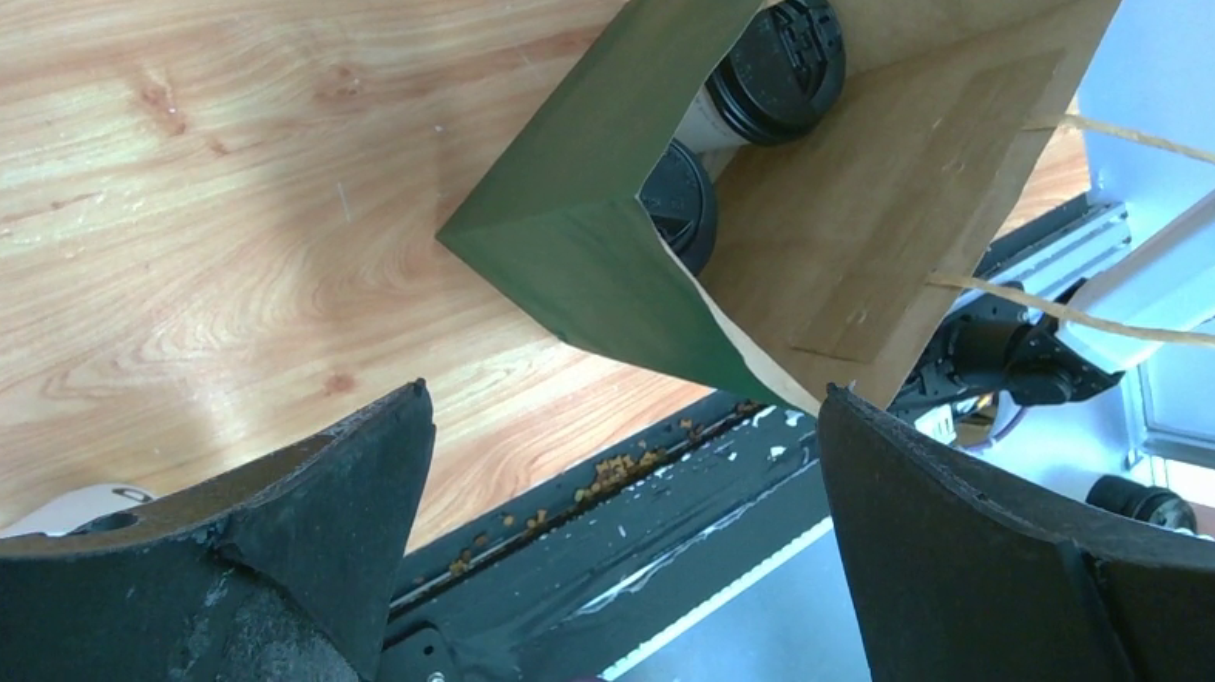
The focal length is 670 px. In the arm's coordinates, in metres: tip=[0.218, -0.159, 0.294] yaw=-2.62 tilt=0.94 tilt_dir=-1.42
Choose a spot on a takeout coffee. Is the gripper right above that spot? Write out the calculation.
Takeout coffee: pixel (775, 42)
Spot straight below the gripper: (416, 328)
Error right in the picture ≈ 0.150 m
Error up in the picture ≈ 0.151 m
Picture right, in the arm's axes = (cos(yaw), sin(yaw)) = (cos(-2.62), sin(-2.62)) = (-0.867, -0.498)
Picture up, in the arm's axes = (-sin(yaw), cos(yaw)) = (0.498, -0.867)
Move = error right × picture right + error up × picture up = 0.150 × (-0.867, -0.498) + 0.151 × (0.498, -0.867) = (-0.055, -0.206) m
Goal = tip + move = (0.218, -0.159) + (-0.055, -0.206) = (0.163, -0.365) m
Length of the move = √((-0.055)² + (-0.206)²) = 0.213 m
Lined up (within 0.02 m)? 0.213 ≥ 0.02, so no
